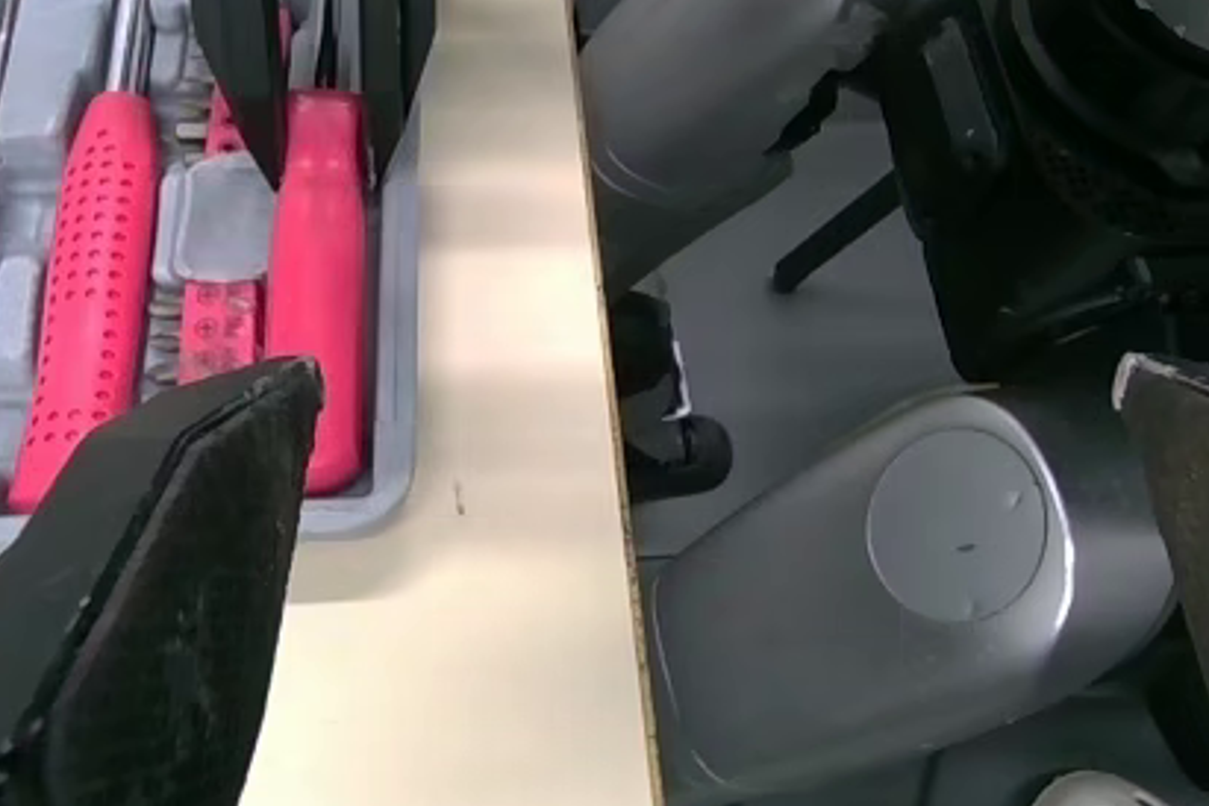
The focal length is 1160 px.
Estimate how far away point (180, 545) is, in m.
0.07
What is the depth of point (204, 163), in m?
0.26
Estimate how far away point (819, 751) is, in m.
0.35
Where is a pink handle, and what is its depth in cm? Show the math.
Location: (107, 207)
Endpoints: (46, 297), (145, 314)
Span in the image = √((145 − 46)² + (314 − 297)²) = 100 px
Real span ≈ 2.0 cm
Depth = focal length × real span ÷ span in the image = 1160 × 2.0 ÷ 100 = 23.2 cm
